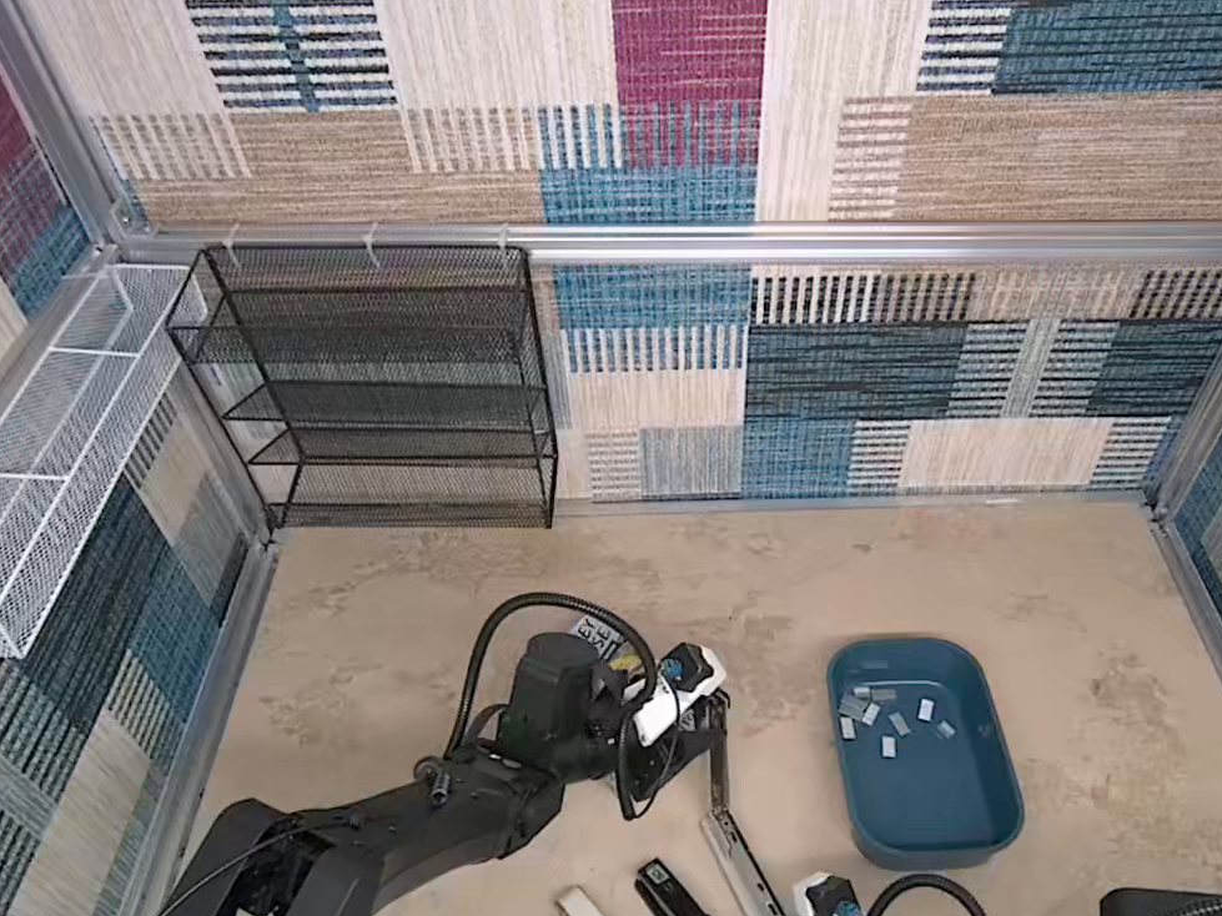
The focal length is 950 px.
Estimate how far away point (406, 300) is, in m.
1.041
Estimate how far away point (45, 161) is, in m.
0.869
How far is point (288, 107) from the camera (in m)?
0.868
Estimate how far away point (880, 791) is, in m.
0.984
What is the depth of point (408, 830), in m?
0.557
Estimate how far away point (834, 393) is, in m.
1.152
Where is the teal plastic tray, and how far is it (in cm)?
(930, 763), 97.9 cm
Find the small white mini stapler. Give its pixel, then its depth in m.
(581, 912), 0.863 m
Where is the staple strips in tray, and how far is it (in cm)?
(863, 703), 103.0 cm
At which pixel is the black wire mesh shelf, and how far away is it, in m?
(361, 386), 1.126 m
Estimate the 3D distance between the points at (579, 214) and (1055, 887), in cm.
81.6
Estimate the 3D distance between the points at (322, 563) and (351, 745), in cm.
28.4
